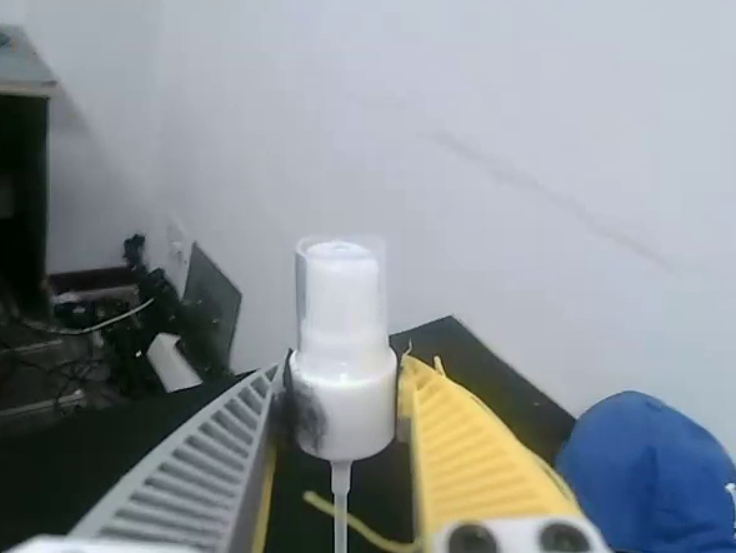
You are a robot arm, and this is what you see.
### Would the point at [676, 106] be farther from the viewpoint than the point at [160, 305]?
No.

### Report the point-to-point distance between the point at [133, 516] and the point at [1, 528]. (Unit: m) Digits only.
0.486

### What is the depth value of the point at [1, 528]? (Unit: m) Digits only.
0.457

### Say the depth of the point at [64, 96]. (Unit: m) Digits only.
1.466

